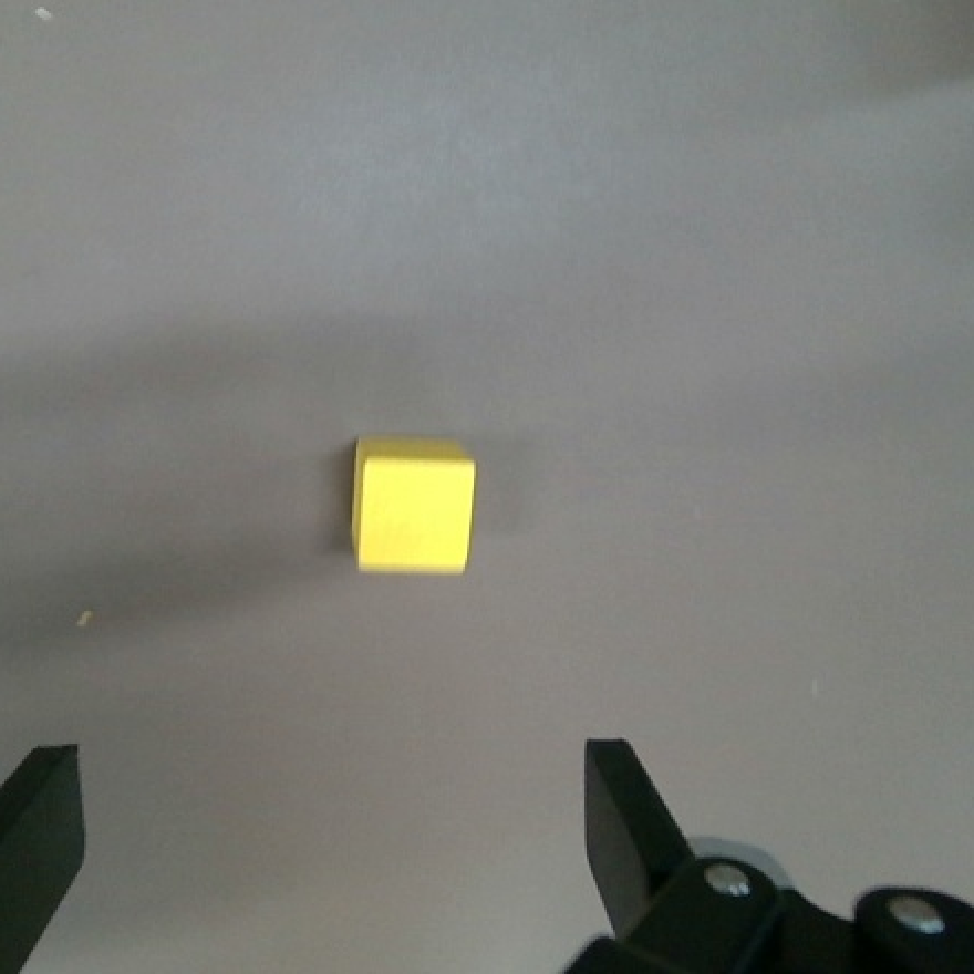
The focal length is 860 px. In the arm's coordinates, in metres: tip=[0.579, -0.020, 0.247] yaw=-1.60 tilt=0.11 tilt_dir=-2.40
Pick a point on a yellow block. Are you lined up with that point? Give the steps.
Yellow block: pixel (412, 514)
Going straight down, the gripper lands at: (321, 468)
Error right in the image ≈ 0.039 m
Error up in the image ≈ -0.012 m
Image right, in the arm's axes = (cos(yaw), sin(yaw)) = (cos(-1.60), sin(-1.60)) = (-0.029, -1.000)
Image up, in the arm's axes = (-sin(yaw), cos(yaw)) = (1.000, -0.029)
Move = error right × image right + error up × image up = 0.039 × (-0.029, -1.000) + (-0.012) × (1.000, -0.029) = (-0.013, -0.039) m
Goal = tip + move = (0.579, -0.020) + (-0.013, -0.039) = (0.566, -0.059) m
Length of the move = √((-0.013)² + (-0.039)²) = 0.041 m
Lined up (within 0.02 m)? 0.041 ≥ 0.02, so no
